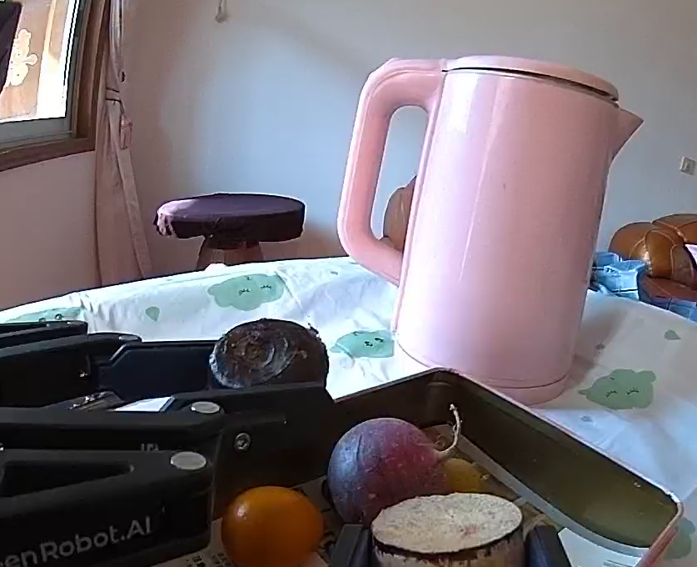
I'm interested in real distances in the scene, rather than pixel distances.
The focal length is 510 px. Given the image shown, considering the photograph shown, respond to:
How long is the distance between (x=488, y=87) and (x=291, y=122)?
218.2cm

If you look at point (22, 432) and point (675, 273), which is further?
point (675, 273)

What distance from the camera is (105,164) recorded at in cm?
203.1

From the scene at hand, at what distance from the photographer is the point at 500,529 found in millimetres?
95

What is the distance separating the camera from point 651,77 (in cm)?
227.0

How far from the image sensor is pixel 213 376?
0.16 m

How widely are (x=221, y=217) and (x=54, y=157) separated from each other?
751 millimetres

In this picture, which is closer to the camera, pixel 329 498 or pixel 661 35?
pixel 329 498

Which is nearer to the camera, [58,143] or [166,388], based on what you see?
[166,388]

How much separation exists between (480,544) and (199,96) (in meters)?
2.53

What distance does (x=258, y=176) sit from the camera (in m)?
2.42

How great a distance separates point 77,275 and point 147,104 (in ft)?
2.90

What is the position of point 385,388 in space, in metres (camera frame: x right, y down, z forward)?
(0.018, 0.051, 0.246)

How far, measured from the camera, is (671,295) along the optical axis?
1.88 metres

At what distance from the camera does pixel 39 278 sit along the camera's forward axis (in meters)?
1.76

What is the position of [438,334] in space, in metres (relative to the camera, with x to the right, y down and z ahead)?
(0.061, 0.035, 0.345)

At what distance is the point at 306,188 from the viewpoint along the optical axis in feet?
8.00

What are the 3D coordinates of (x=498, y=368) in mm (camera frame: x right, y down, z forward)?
(99, 56, 326)

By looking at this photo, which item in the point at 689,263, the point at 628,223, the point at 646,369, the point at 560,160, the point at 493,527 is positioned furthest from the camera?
the point at 628,223

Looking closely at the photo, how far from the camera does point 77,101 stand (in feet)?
6.44

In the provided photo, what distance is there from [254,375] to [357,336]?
10.36 inches

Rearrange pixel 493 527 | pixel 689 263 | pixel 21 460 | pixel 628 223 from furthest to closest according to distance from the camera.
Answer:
pixel 628 223 → pixel 689 263 → pixel 493 527 → pixel 21 460

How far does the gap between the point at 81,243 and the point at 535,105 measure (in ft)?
6.93
